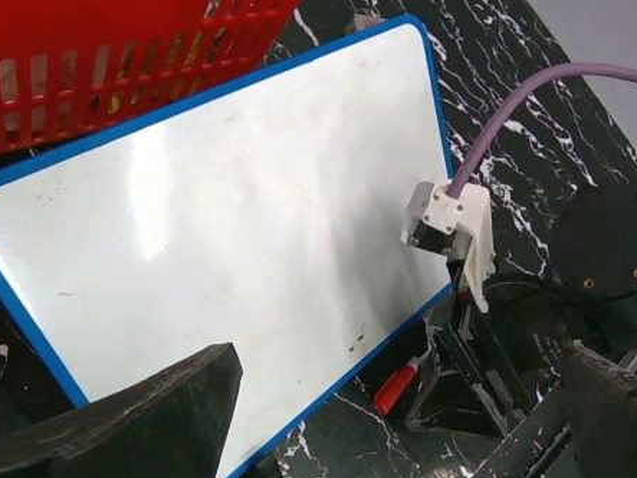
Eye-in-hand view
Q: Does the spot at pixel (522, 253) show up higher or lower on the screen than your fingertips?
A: In the picture, the spot at pixel (522, 253) appears higher than the fingertips.
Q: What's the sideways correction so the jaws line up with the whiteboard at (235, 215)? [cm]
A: 8.9 cm left or so.
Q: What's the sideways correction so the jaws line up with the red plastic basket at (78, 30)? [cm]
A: 16.5 cm left or so.
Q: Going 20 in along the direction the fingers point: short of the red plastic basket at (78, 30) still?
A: no
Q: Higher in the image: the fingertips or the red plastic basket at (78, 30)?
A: The red plastic basket at (78, 30) is higher in the image.
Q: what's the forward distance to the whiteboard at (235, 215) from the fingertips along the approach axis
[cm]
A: Something like 14.1 cm.
